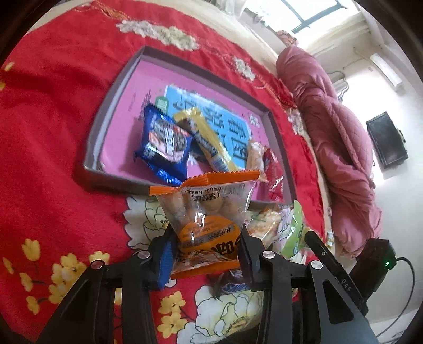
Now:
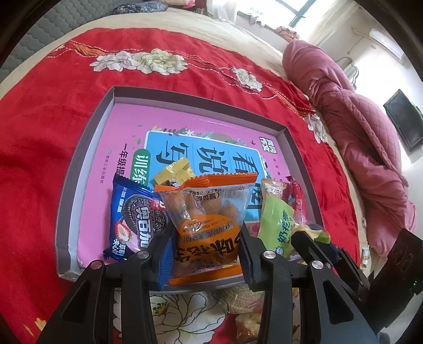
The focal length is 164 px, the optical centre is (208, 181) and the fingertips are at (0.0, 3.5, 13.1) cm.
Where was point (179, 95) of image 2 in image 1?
[195, 66]
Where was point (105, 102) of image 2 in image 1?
[136, 56]
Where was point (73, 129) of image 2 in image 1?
[105, 68]
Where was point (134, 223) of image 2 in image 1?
[162, 136]
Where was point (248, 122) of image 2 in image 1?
[241, 99]
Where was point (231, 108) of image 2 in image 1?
[230, 85]
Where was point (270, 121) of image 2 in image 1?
[258, 103]
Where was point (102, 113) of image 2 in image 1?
[132, 63]
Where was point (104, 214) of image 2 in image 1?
[129, 132]
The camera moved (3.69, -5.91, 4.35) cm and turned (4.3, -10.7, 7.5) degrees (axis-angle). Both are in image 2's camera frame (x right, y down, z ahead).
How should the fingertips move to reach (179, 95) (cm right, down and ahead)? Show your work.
In image 1: (195, 66)
Lens distortion: too large to triangulate
Depth by eye: about 20.4 cm
Right of the camera: about -4.0 cm
Down from the camera: about -12.0 cm
Offset = (right, down, depth) - fingertips = (-4.0, -12.0, 20.4) - (0.0, 3.5, 13.1) = (-4.0, -15.5, 7.3) cm
Would the fingertips close on that exact spot? no
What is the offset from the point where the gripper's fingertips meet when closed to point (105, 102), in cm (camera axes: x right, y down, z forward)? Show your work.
In image 1: (136, 56)
Lens distortion: large, but it has little effect on this depth
With the camera's turn undone = (136, 56) rotated by (-4.3, 10.7, -7.5) degrees = (160, 89)
Shift in x = 160 - 105 = 55 px
Pixels from centre = 160 - 208 = -48 px
Depth = (focal length * move right - pixels from centre * move ahead) / shift = (164 * 3.69 - (-48) * 4.35) / 55 = (605.16 - (-208.8)) / 55 = 813.96 / 55 = 14.8 cm
Right of the camera: about -12.1 cm
Down from the camera: about -9.3 cm
Offset = (right, down, depth) - fingertips = (-12.1, -9.3, 14.8) - (0.0, 3.5, 13.1) = (-12.1, -12.8, 1.7) cm
Would the fingertips close on that exact spot? no
